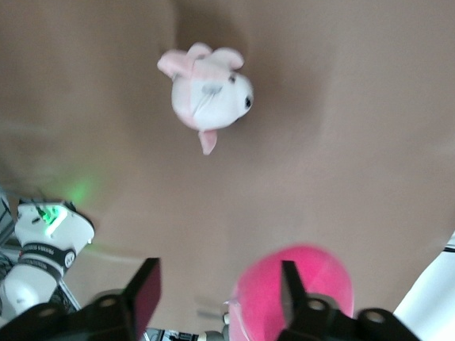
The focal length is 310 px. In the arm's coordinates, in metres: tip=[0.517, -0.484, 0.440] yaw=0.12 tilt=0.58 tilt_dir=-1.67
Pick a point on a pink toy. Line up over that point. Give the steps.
Pink toy: pixel (211, 96)
Spot straight below the gripper: (268, 49)
Offset right in the picture ≈ -0.069 m
Offset up in the picture ≈ -0.026 m
Picture right, in the arm's axes = (cos(yaw), sin(yaw)) = (cos(0.12), sin(0.12)) = (0.993, 0.120)
Picture up, in the arm's axes = (-sin(yaw), cos(yaw)) = (-0.120, 0.993)
Move = offset right * picture right + offset up * picture up = -0.069 * (0.993, 0.120) + (-0.026) * (-0.120, 0.993) = (-0.065, -0.034) m
Target = tip + move = (0.517, -0.484) + (-0.065, -0.034) = (0.452, -0.518) m
Length of the move = sqrt((-0.065)^2 + (-0.034)^2) = 0.073 m
Lined up before moving (within 0.02 m)? 0.073 >= 0.02, so no
